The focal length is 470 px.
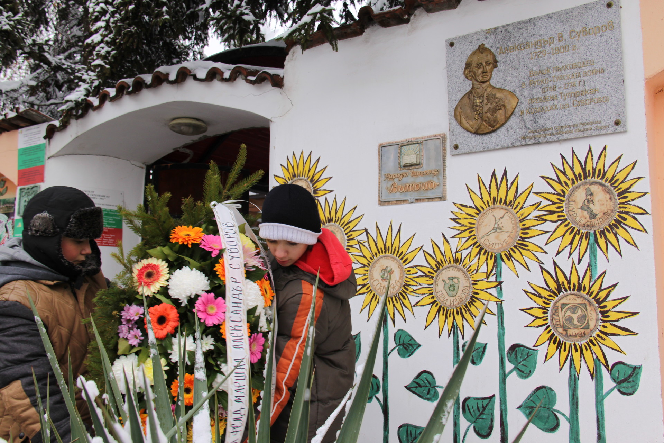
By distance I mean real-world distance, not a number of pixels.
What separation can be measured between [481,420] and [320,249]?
56.9 inches

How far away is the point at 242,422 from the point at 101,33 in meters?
4.83

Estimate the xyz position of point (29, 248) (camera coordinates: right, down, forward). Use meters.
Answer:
(-1.07, 0.10, 1.66)

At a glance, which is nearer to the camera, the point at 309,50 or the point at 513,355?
the point at 513,355

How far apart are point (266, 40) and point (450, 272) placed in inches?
139

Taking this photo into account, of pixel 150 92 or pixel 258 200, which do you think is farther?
pixel 258 200

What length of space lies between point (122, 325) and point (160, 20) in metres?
3.96

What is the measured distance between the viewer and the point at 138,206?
159 cm

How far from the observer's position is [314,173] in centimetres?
317

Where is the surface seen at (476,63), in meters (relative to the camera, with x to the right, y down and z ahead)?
(0.81, -0.88, 2.62)

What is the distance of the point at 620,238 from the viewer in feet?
7.21

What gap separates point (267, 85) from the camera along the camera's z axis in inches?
134

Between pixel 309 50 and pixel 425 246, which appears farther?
pixel 309 50

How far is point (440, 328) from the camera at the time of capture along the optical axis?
2609 mm

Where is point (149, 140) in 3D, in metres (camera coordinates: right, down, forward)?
(-1.73, -0.77, 4.43)

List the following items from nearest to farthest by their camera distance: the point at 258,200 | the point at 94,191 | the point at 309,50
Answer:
the point at 309,50 → the point at 94,191 → the point at 258,200

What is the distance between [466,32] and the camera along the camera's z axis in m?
2.67

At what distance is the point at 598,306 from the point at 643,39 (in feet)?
4.17

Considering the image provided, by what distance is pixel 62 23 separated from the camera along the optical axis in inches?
287

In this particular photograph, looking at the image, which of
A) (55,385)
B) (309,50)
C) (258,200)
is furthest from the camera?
(258,200)

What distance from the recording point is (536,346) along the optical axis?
2.34 meters

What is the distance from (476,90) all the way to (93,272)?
2.12 meters

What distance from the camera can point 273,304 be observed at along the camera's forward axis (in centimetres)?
148
